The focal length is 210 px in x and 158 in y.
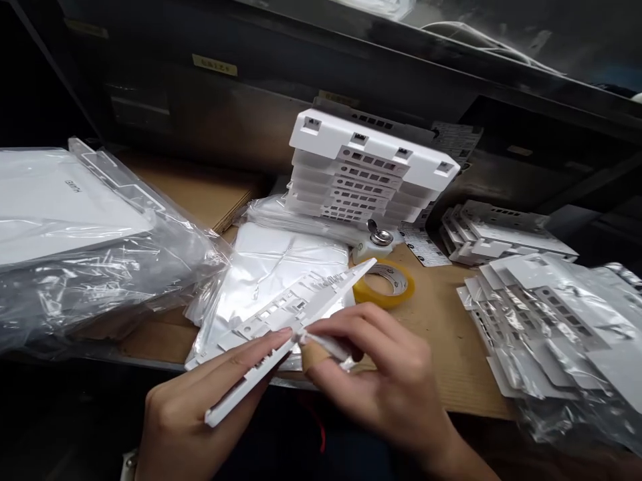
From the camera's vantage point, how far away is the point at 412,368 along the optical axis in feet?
0.398

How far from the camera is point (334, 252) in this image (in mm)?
421

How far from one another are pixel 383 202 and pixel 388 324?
0.280 meters

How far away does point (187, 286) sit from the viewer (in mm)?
294

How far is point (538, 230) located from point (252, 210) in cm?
70.7

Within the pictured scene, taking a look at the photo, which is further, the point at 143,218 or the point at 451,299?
the point at 451,299

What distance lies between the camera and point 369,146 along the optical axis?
0.872 feet

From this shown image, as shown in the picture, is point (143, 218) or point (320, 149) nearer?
point (143, 218)

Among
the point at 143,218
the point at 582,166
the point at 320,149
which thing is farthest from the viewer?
the point at 582,166

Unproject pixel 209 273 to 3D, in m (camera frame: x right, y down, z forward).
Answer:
(-0.154, 0.061, 0.296)

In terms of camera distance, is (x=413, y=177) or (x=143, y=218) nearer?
(x=143, y=218)

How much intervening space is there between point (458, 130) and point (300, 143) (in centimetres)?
32.6

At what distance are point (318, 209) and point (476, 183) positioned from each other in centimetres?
41.2

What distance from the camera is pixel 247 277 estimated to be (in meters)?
0.349

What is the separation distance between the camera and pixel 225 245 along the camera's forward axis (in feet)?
1.316

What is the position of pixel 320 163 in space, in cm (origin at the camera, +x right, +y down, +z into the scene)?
(-0.1, -14.3, 29.5)

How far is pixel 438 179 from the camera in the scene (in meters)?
0.286

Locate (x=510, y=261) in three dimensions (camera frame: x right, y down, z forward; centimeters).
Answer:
(30.8, 4.4, 32.4)

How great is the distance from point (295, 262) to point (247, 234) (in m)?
0.126

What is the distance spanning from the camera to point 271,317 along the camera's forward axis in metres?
0.298

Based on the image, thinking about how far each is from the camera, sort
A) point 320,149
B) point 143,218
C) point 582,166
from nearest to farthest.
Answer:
point 143,218
point 320,149
point 582,166

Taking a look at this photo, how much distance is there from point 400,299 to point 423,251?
8.63 inches

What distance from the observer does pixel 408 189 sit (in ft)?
1.008
